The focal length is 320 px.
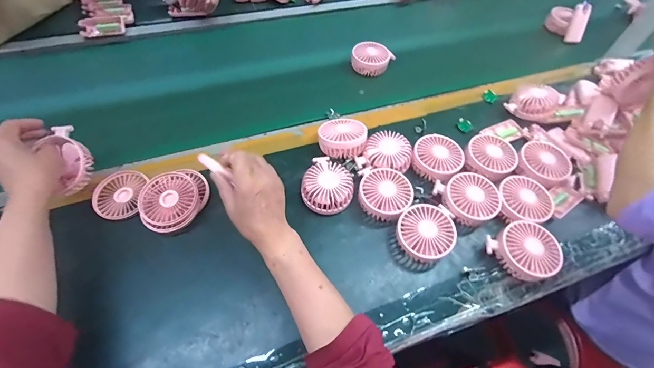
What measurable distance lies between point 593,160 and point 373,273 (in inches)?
19.00

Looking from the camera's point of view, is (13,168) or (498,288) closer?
(13,168)

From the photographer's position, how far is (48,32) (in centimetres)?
77.4

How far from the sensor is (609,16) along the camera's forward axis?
3.393 ft

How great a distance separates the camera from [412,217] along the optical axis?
0.511 meters

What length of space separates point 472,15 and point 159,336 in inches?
45.52

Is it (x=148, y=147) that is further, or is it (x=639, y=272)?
(x=148, y=147)

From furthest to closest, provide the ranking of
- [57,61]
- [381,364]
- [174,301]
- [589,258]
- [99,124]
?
[57,61] > [99,124] > [589,258] > [174,301] > [381,364]

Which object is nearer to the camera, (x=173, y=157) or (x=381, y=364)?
(x=381, y=364)

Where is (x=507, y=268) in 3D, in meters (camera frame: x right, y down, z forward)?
(0.281, 0.131, 0.492)

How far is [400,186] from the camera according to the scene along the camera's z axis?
21.19 inches

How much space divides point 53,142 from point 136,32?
45.4 centimetres

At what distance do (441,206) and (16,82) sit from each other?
3.298ft

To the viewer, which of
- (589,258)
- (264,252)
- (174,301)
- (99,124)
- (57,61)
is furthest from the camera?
(57,61)

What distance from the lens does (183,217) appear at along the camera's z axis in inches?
19.50

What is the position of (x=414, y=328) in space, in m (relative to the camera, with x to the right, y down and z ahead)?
(0.125, 0.207, 0.453)

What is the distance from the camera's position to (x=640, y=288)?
55.6 centimetres

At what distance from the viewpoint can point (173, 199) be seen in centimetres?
51.1

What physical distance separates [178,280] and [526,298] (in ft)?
1.771

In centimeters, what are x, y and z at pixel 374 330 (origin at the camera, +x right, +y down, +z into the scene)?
(5.7, 17.5, 37.8)

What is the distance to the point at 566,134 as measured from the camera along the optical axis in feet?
2.102

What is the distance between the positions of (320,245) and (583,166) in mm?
536

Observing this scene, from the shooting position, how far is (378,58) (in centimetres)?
73.3
